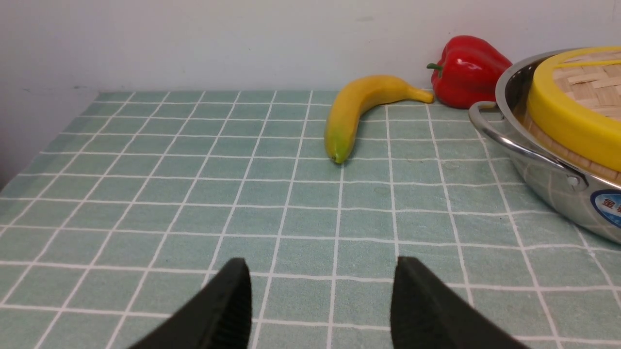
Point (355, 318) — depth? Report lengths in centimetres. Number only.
29

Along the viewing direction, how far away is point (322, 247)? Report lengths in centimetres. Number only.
35

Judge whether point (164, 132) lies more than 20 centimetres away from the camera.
yes

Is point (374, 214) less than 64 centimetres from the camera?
yes

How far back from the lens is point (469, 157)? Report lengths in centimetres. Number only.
45

